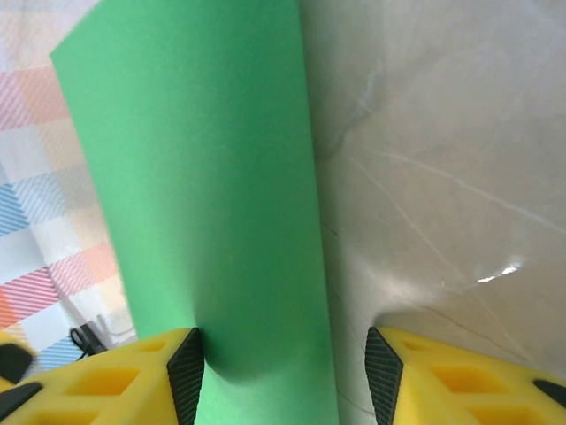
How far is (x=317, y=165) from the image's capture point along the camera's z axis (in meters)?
0.09

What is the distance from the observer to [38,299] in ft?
2.22

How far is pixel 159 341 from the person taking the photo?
0.08m

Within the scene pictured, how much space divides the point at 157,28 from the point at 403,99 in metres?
0.05

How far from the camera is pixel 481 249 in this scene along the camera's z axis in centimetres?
6.4

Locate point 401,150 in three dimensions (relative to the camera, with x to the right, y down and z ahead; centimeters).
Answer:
(2.4, -1.2, 6.8)

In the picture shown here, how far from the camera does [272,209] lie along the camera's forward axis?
0.258 feet

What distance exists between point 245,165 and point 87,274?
369mm

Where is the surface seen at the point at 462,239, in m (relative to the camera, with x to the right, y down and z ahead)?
(0.035, 0.005, 0.066)

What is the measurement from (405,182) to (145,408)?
0.06 m

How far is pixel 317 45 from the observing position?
7.2 centimetres

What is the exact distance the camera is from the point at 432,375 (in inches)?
2.55

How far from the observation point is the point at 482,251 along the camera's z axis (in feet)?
0.21

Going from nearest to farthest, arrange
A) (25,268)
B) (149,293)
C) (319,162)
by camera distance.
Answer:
1. (319,162)
2. (149,293)
3. (25,268)

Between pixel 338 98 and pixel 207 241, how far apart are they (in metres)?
0.04

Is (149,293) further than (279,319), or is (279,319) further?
(149,293)

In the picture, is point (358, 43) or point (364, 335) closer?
point (358, 43)
